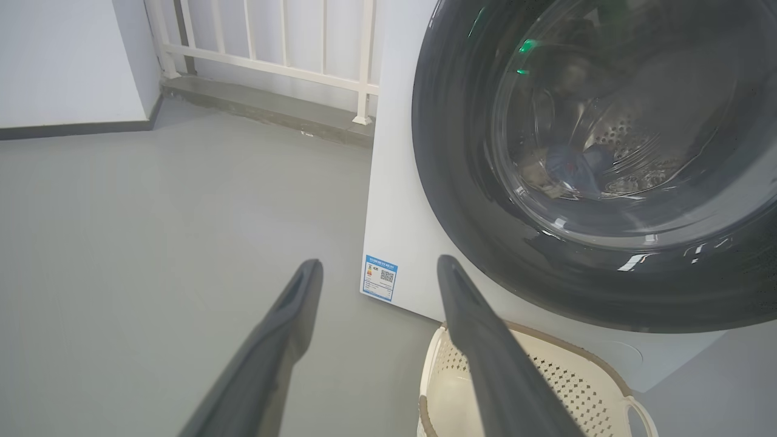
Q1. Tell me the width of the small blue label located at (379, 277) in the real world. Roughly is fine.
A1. 7 centimetres

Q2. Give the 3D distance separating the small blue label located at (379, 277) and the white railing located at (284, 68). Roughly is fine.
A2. 98 centimetres

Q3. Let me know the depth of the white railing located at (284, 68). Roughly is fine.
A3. 114 centimetres

